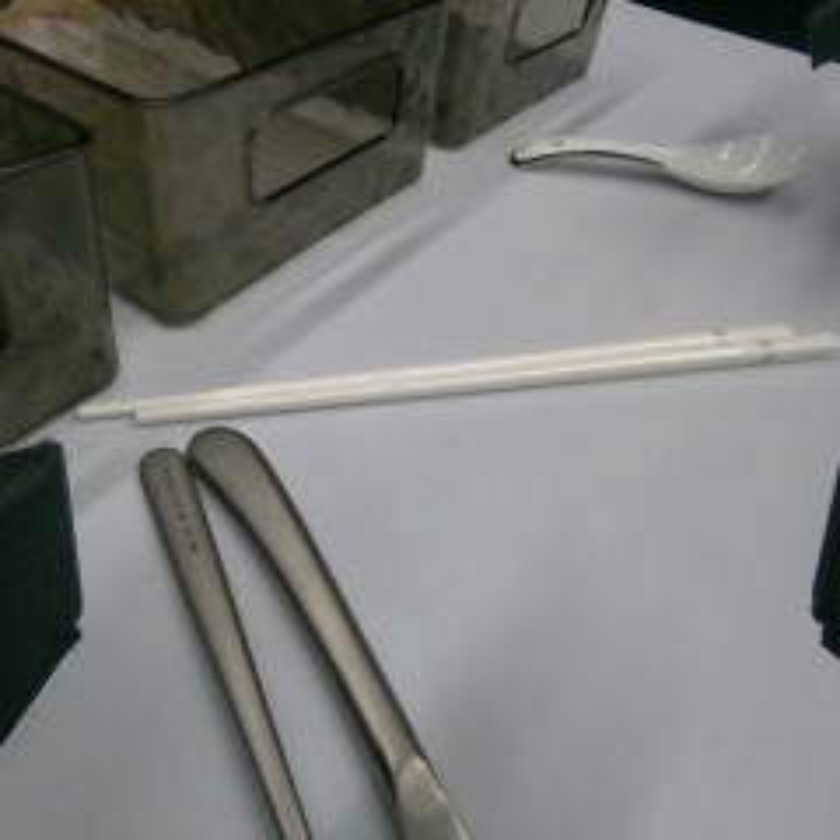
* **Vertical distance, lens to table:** 170 millimetres
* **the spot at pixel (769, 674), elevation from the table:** 0 millimetres
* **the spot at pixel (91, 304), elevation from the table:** 32 millimetres
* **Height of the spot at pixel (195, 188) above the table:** 48 millimetres
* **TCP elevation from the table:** 83 millimetres
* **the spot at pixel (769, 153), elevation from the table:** 15 millimetres
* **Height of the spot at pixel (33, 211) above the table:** 65 millimetres
